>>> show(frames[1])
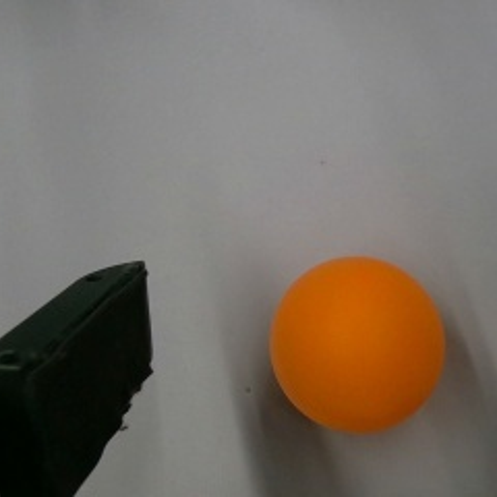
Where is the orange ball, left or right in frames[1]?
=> right
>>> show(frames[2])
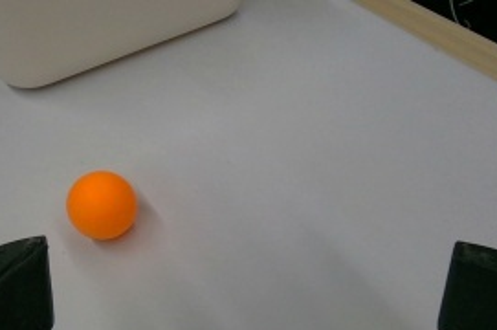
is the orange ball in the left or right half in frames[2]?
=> left
